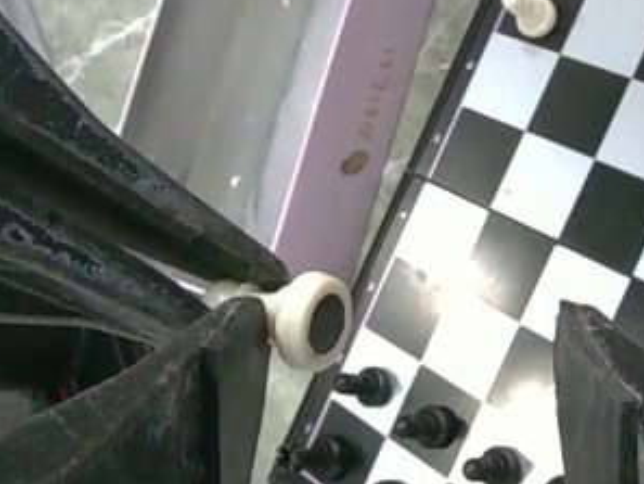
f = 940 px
Operator: Range to the spot at (x=560, y=92)?
1) 13.4 inches
2) 23.4 inches
3) 41.0 inches
4) 71.9 inches
Robot: 1) 13.4 inches
Operator: For the spot at (x=254, y=478) and the spot at (x=619, y=363), which is farther from the camera?
1) the spot at (x=254, y=478)
2) the spot at (x=619, y=363)
Robot: 1) the spot at (x=254, y=478)
Operator: Under 38 inches from the camera, the spot at (x=243, y=218)?
1) Yes
2) No
Robot: 1) Yes
Operator: whats closer to the camera the spot at (x=137, y=272) or the spot at (x=200, y=16)
1) the spot at (x=200, y=16)
2) the spot at (x=137, y=272)
Robot: 2) the spot at (x=137, y=272)
